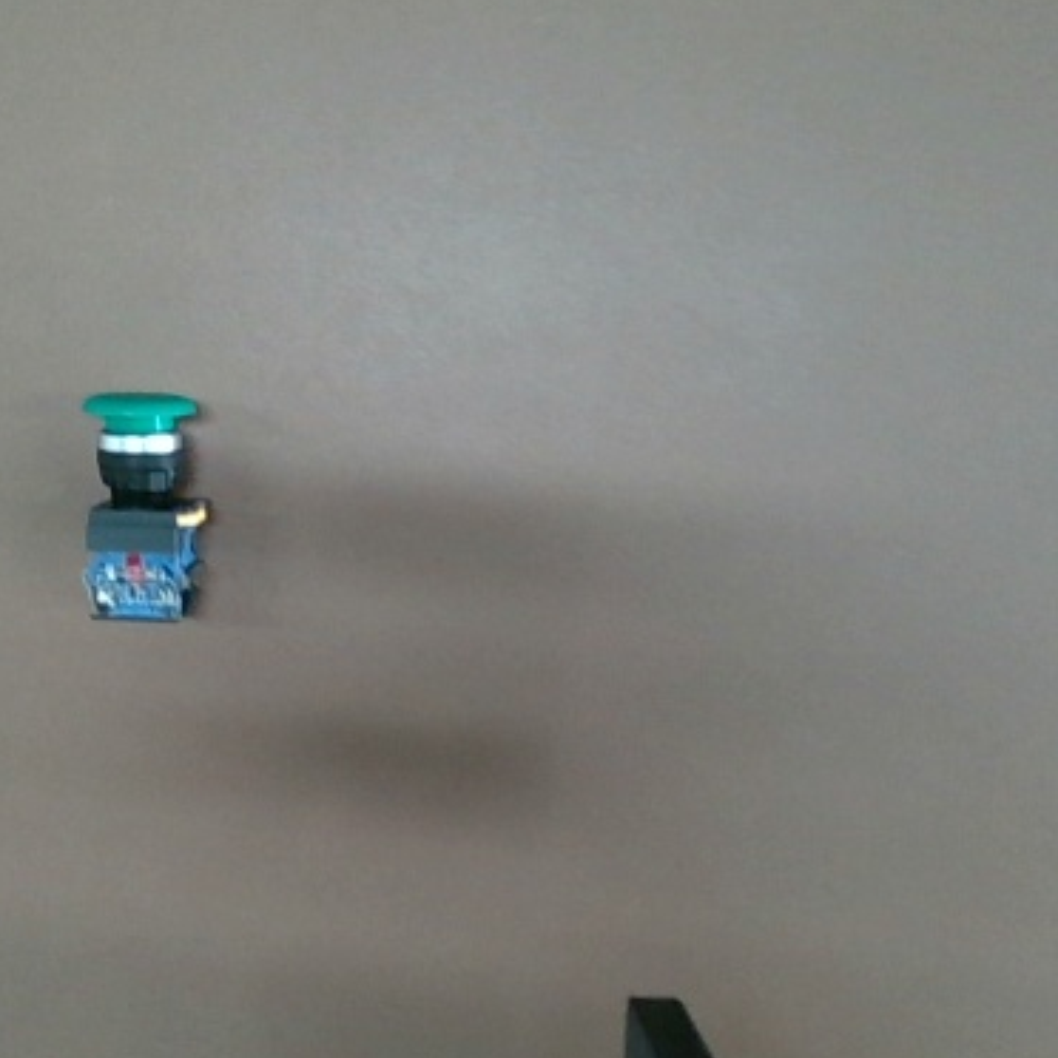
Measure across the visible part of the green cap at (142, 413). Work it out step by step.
Real span ≈ 3.4 cm
Endpoints: (92, 413), (194, 413)
Apparent span = 194 - 92 = 102 px
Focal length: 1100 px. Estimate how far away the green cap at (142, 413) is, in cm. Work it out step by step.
Distance from the camera = focal length · real span / apparent span = 1100 · 3.4 / 102 = 36.7 cm
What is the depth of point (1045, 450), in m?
0.380
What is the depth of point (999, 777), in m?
0.406
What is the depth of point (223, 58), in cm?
37.3
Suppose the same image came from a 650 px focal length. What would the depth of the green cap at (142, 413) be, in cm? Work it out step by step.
Distance from the camera = focal length · real span / apparent span = 650 · 3.4 / 102 = 21.7 cm
